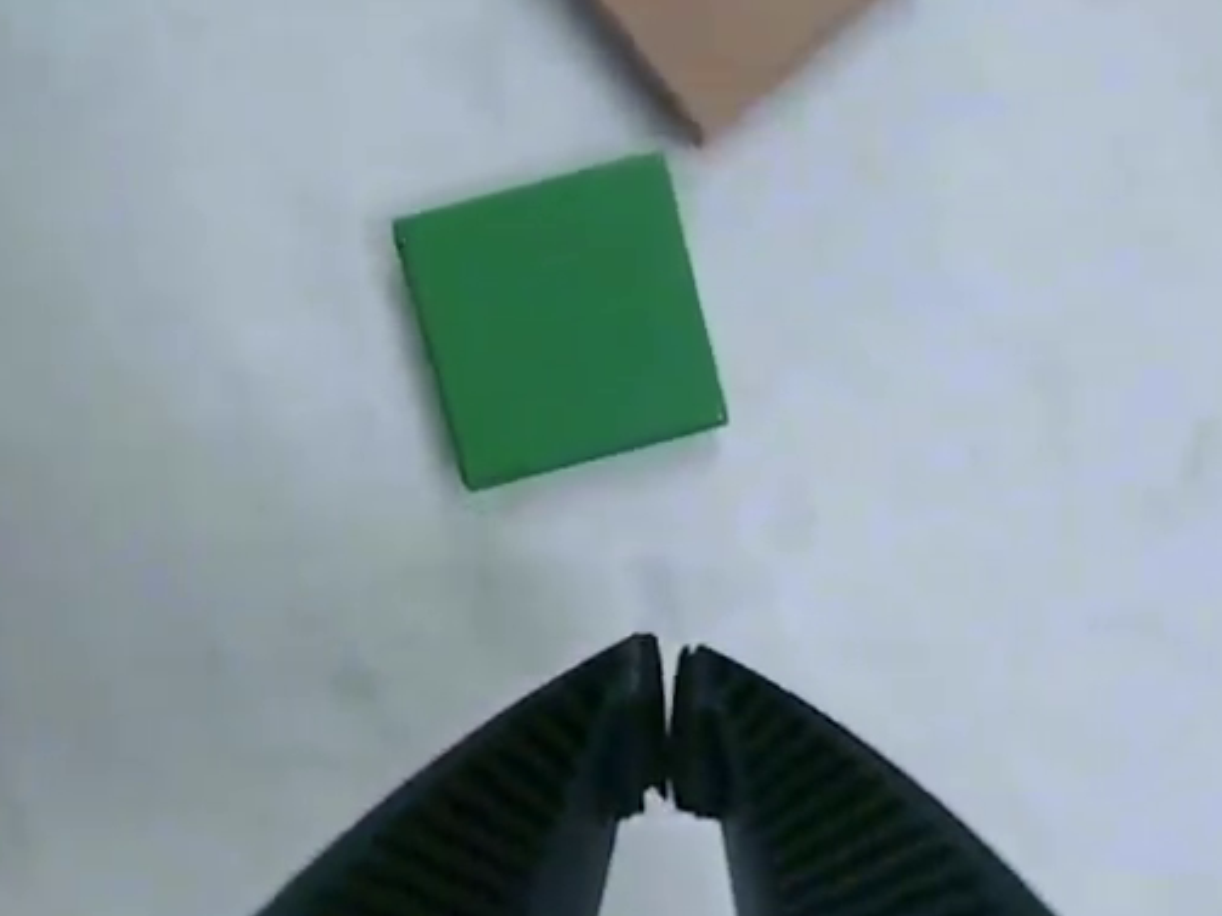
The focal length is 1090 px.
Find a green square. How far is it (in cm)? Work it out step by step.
Position in the image: (562, 317)
Edge pixels: (526, 186), (596, 457)
Apparent size = √((596 - 526)² + (457 - 186)²) = 280 px
True size ≈ 3.5 cm
Distance = focal length × true size / apparent size = 1090 × 3.5 / 280 = 13.6 cm
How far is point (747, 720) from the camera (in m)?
0.117
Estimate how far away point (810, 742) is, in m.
0.113
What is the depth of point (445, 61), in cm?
14.6
